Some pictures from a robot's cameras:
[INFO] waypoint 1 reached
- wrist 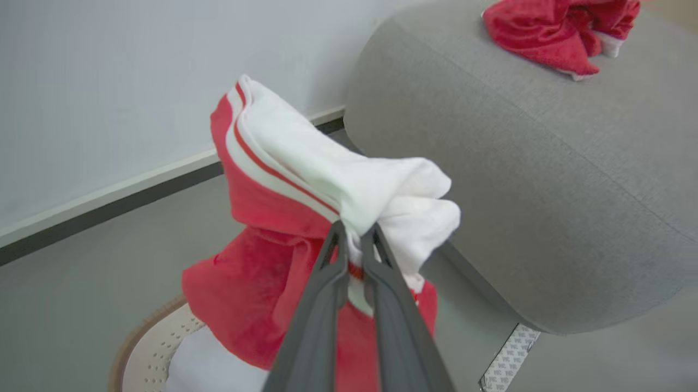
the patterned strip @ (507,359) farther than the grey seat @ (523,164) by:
6.1 in.
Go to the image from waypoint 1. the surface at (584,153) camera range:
11.4 in.
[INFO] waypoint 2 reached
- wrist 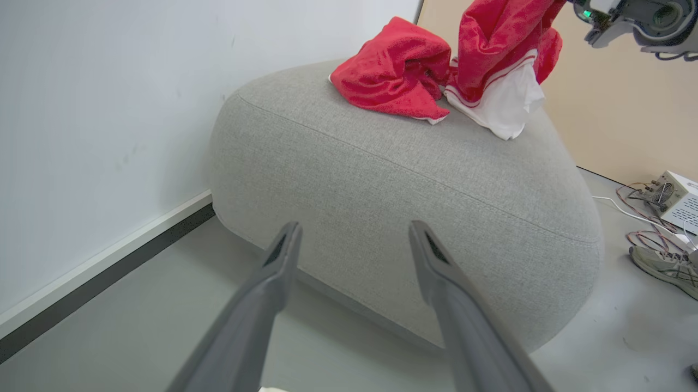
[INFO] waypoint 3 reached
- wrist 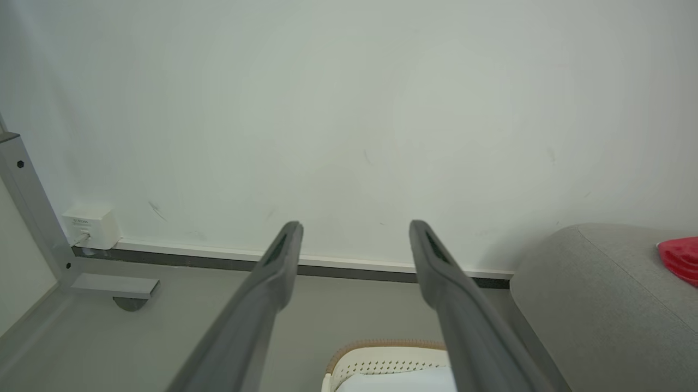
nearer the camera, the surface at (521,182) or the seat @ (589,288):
The seat @ (589,288).
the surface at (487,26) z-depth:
18.6 in.
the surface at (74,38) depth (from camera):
17.5 in.
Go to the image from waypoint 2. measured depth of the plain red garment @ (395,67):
13.4 in.
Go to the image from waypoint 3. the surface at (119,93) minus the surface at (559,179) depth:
-5.9 in.
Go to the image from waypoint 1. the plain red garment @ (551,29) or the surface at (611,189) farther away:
The plain red garment @ (551,29).
